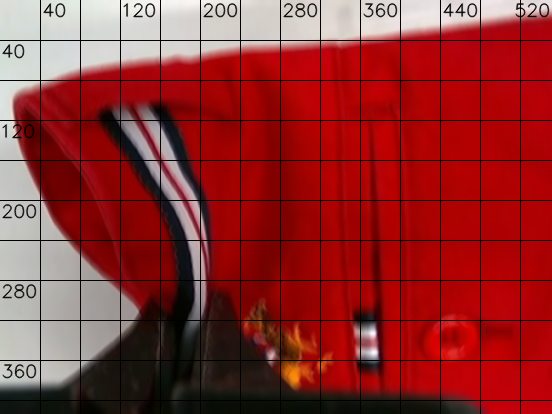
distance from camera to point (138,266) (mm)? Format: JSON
{"estimate_mm": 126}
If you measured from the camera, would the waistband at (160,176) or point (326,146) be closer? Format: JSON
{"estimate": "waistband at (160,176)"}
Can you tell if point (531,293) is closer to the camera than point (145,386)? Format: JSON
{"estimate": false}
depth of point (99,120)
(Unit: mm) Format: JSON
{"estimate_mm": 123}
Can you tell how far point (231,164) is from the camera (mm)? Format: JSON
{"estimate_mm": 160}
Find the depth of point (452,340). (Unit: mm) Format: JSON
{"estimate_mm": 174}
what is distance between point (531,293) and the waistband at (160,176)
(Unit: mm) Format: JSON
{"estimate_mm": 129}
